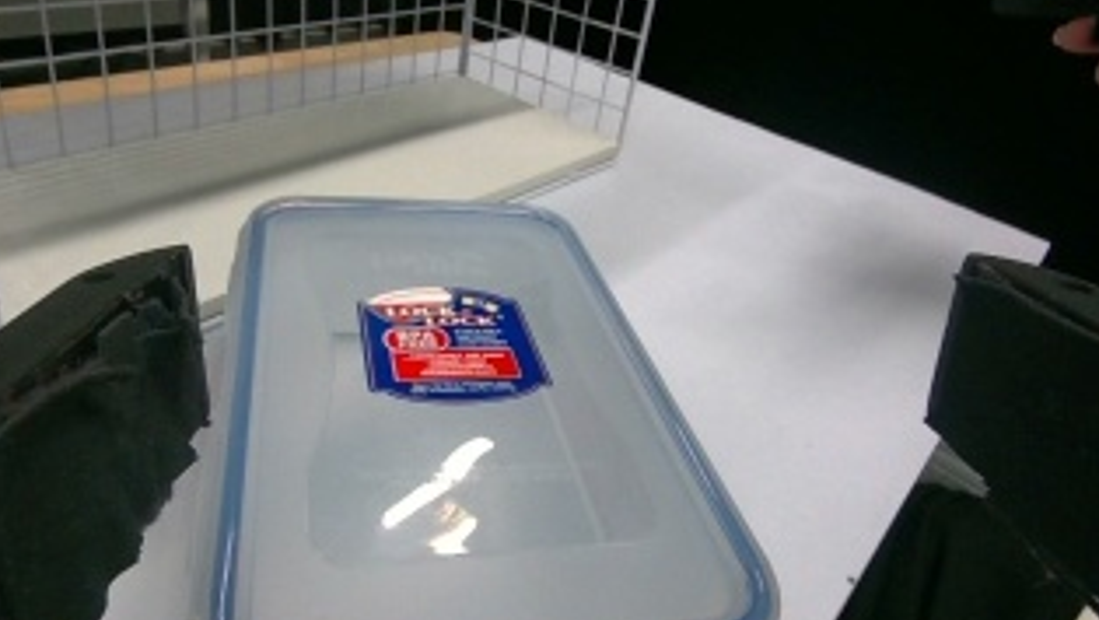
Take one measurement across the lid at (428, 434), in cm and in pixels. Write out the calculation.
Physical size ≈ 12.3 cm
Opposite edges: (225, 434), (694, 434)
Apparent size = 694 - 225 = 469 px
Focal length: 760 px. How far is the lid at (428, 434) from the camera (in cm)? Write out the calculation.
Distance = focal length * physical size / apparent size = 760 * 12.3 / 469 = 19.9 cm
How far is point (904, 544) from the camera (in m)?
0.314
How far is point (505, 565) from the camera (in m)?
0.165
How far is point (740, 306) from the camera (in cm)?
39.7
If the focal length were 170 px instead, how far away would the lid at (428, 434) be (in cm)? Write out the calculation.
Distance = focal length * physical size / apparent size = 170 * 12.3 / 469 = 4.5 cm
